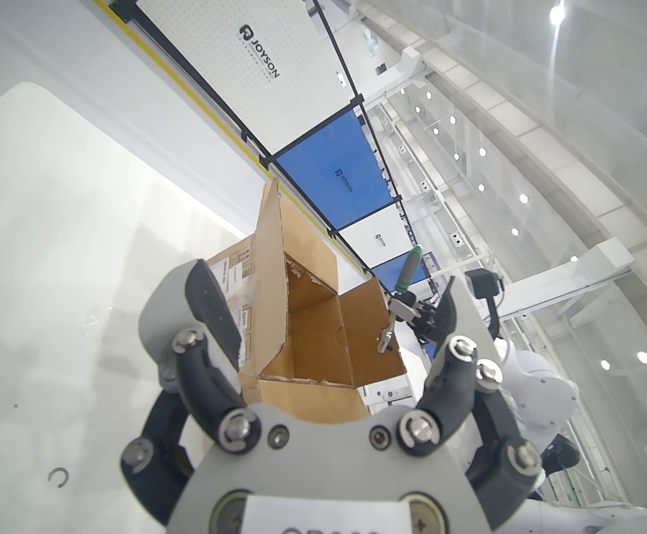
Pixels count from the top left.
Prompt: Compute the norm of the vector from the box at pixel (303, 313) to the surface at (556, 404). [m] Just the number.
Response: 0.52

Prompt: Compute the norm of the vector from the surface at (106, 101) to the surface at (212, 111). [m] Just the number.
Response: 1.04

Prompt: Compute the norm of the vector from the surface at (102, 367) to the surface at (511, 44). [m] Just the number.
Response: 6.50

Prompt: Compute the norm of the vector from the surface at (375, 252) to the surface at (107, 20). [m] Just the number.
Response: 4.03

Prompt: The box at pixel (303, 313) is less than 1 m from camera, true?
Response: Yep.

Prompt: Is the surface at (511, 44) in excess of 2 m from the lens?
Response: Yep.

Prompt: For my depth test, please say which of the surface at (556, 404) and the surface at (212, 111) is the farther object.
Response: surface at (212, 111)

